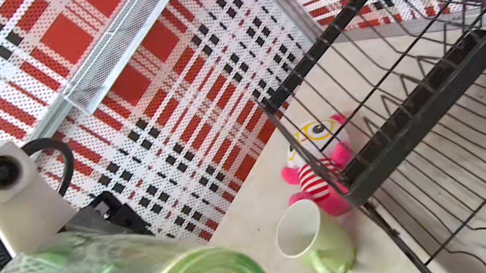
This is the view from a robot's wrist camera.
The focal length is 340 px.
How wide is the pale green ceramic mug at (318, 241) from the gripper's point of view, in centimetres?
7.0
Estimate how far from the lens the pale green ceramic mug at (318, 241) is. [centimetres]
46.1
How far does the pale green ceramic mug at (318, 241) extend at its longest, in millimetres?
119
